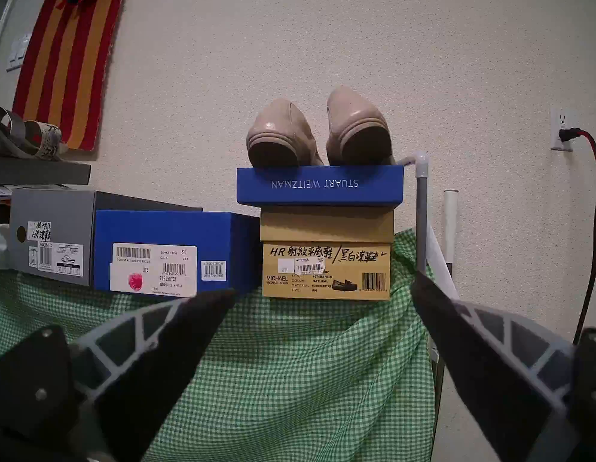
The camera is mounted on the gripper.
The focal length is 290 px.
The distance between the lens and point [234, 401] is 13.6 inches.
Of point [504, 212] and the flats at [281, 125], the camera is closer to the flats at [281, 125].
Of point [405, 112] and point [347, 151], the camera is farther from point [405, 112].
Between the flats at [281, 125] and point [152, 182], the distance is 20.8 inches.
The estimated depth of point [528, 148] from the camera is 23.0 inches.
